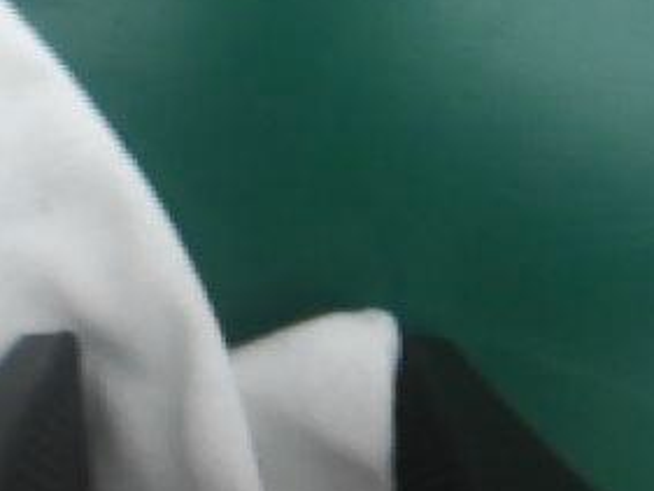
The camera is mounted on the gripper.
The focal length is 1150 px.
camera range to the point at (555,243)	11 cm.
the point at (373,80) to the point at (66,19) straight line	3 cm.
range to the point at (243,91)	11 cm.
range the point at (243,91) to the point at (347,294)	2 cm.
